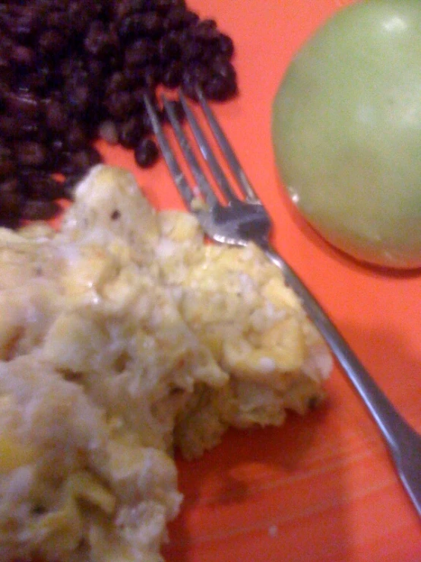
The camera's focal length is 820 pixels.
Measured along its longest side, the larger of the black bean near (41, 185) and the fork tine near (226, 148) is the fork tine.
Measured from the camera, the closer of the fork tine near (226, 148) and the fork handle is the fork handle.
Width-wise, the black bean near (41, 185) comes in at 1 centimeter.
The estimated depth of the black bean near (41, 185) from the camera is 27 centimeters.
